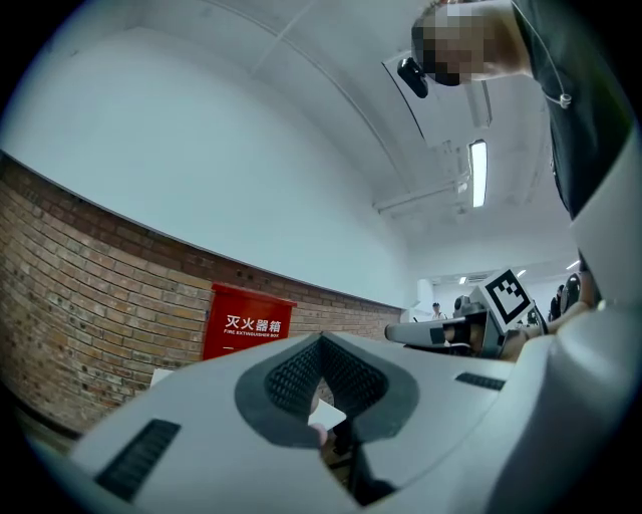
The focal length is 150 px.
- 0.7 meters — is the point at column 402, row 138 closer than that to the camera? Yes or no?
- no
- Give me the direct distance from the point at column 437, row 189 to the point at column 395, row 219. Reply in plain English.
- The direct distance between the point at column 437, row 189 and the point at column 395, row 219 works out to 1.24 meters.
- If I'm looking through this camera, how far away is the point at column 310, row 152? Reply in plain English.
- Seen from the camera, the point at column 310, row 152 lies at a depth of 1.28 meters.
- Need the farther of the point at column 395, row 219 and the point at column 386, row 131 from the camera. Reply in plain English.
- Between the point at column 395, row 219 and the point at column 386, row 131, the more distant from the lens is the point at column 395, row 219.
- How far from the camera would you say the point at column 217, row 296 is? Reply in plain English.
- The camera's distance to the point at column 217, row 296 comes out to 0.45 meters.
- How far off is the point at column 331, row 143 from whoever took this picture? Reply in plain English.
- Seen from the camera, the point at column 331, row 143 lies at a depth of 1.57 meters.
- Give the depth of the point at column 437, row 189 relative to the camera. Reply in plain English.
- Looking through the camera, the point at column 437, row 189 is about 1.59 meters away.
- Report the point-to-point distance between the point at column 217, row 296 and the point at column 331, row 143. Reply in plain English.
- Measured point to point, the point at column 217, row 296 and the point at column 331, row 143 are 1.94 meters apart.
